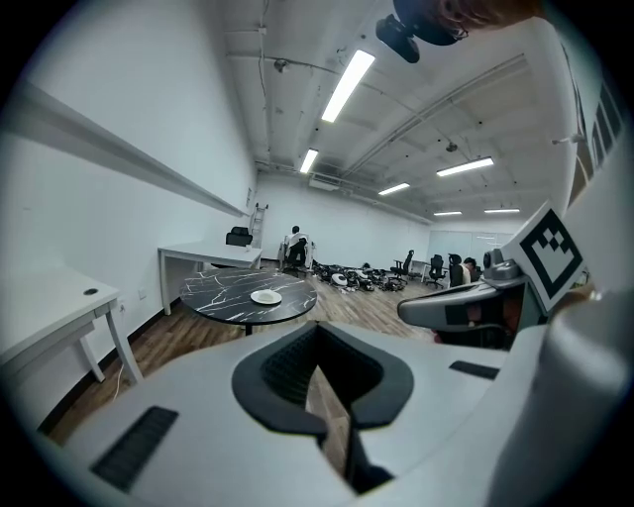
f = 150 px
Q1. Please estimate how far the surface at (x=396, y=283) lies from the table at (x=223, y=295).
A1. 14.4 feet

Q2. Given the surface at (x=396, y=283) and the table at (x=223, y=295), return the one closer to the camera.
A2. the table at (x=223, y=295)

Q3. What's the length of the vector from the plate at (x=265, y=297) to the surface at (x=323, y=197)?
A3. 16.2 feet

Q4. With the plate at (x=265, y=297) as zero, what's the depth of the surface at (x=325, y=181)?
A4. 12.6 feet

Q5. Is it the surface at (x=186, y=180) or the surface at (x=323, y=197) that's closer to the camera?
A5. the surface at (x=186, y=180)

